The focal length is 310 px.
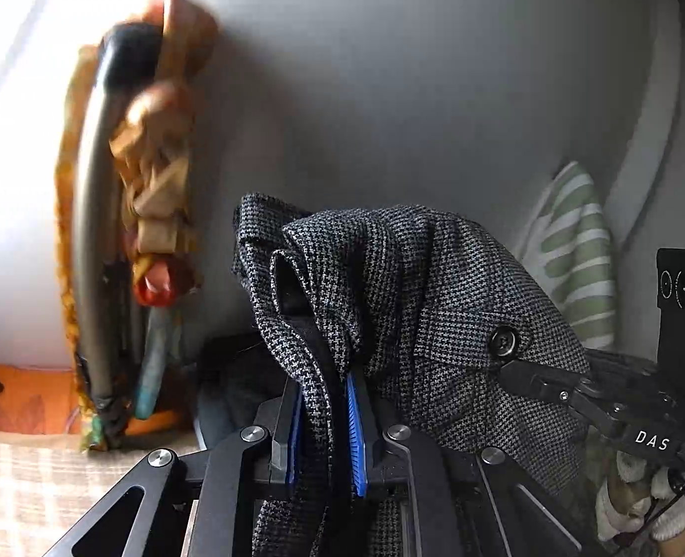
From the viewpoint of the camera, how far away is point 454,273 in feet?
0.460

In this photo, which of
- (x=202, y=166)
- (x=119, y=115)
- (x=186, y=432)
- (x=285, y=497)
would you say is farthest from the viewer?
(x=186, y=432)

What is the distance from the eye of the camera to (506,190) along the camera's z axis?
1.215 ft

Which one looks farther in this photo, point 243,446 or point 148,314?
point 148,314

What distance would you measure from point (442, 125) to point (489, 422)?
25.3 centimetres

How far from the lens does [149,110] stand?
0.097 metres

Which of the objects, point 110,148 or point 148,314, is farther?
point 148,314

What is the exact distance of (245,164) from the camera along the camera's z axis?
0.199m

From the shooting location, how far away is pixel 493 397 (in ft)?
0.441

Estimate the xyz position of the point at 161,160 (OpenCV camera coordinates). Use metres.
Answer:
(-0.083, -0.056, 0.115)

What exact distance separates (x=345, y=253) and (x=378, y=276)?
1.8 cm

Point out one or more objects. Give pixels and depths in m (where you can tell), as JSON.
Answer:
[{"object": "pants", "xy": [431, 303], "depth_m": 0.139}, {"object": "checked bedcover", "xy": [34, 486]}, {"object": "black button", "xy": [503, 339], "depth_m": 0.138}, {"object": "green striped cushion", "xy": [575, 258], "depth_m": 0.394}]

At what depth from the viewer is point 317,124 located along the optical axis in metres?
0.203

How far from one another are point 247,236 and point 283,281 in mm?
23

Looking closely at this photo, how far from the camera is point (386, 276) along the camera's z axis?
0.415 ft

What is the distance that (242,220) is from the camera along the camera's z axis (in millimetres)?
119

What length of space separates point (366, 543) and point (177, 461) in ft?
0.278

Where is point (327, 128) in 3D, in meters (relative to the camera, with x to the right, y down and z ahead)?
(-0.010, -0.114, 0.209)
